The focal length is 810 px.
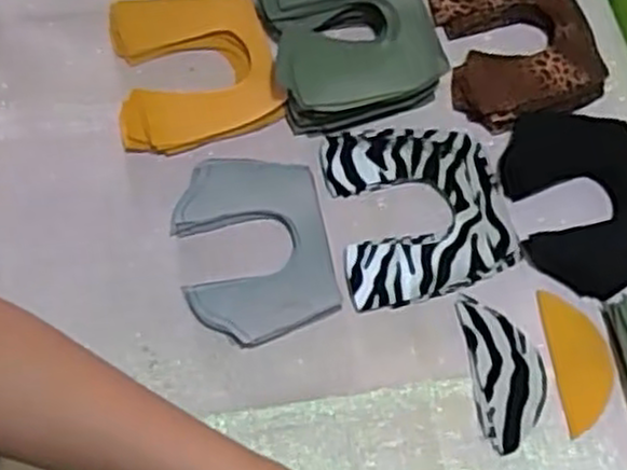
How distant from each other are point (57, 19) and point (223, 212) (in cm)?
24.7

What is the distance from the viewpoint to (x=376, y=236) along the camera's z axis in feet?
2.149

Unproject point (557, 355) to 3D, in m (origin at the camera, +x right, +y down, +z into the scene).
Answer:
(0.190, 0.094, 0.640)

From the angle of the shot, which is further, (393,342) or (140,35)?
(140,35)

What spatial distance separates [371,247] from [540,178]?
0.581 feet

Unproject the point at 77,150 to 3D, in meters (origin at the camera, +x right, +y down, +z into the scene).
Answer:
(-0.198, -0.071, 0.669)

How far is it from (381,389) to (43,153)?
1.105 ft

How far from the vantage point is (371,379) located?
0.614 m

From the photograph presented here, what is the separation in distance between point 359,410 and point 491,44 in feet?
1.232

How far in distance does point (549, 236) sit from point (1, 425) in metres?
0.459

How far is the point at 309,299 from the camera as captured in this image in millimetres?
622

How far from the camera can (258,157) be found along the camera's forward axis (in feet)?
2.236

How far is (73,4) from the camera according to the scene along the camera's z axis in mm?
725

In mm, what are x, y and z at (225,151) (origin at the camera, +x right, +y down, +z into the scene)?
(-75, -71, 682)

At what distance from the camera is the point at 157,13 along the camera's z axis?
2.373 feet

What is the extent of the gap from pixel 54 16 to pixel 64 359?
443 mm

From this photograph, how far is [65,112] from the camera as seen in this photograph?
2.243 ft

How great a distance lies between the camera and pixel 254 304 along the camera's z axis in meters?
0.611

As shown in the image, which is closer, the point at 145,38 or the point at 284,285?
the point at 284,285

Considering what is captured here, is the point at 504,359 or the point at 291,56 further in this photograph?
the point at 291,56

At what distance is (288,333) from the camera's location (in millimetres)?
615
